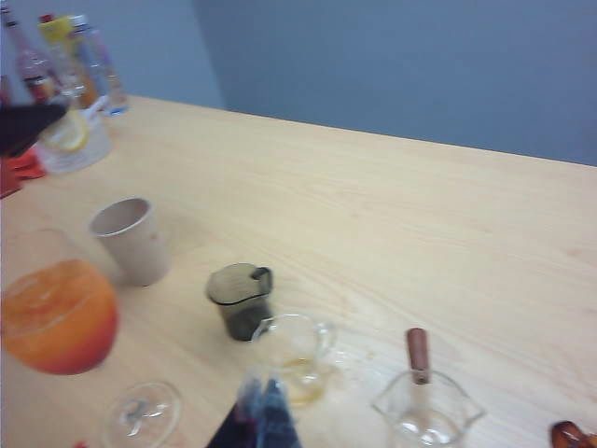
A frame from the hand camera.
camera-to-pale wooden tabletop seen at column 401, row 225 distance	553 millimetres.
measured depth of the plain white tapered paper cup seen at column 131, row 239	493 millimetres.
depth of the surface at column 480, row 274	462 millimetres.
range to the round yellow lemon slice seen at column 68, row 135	446 millimetres.
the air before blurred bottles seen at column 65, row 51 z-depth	998 millimetres.
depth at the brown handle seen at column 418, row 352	349 millimetres.
